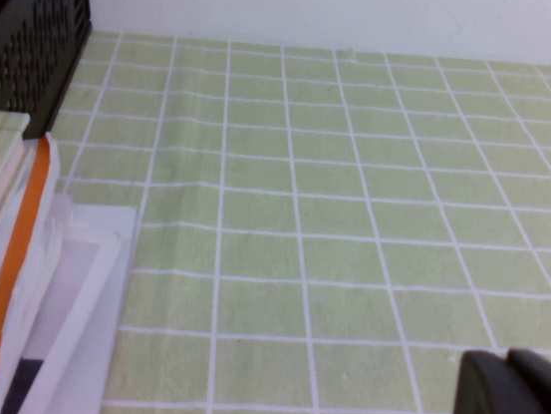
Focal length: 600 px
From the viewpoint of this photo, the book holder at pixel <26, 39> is 14.3 inches away.
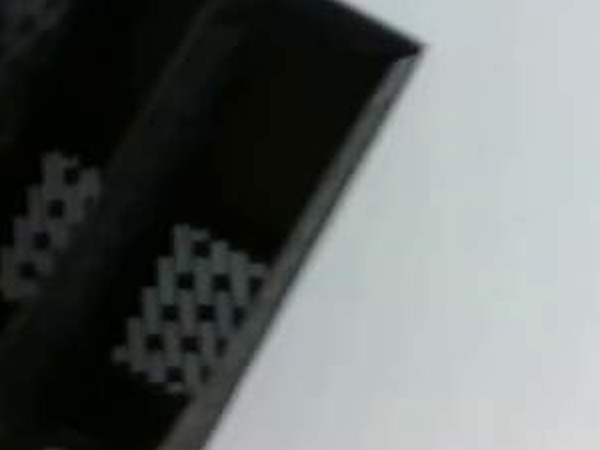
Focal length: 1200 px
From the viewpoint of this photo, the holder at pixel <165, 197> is 22.7 inches away.
